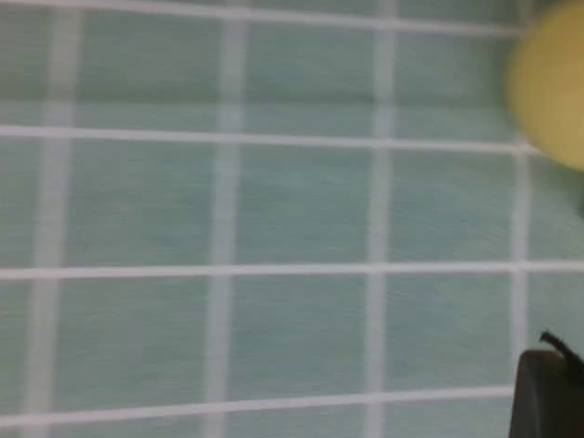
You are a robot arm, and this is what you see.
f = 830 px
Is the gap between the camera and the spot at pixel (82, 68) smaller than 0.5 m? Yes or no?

Yes

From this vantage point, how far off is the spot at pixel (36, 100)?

0.241 m

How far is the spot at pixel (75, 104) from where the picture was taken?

0.243 m

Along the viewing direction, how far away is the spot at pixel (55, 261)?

0.237 m

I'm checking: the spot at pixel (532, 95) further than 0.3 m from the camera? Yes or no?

No

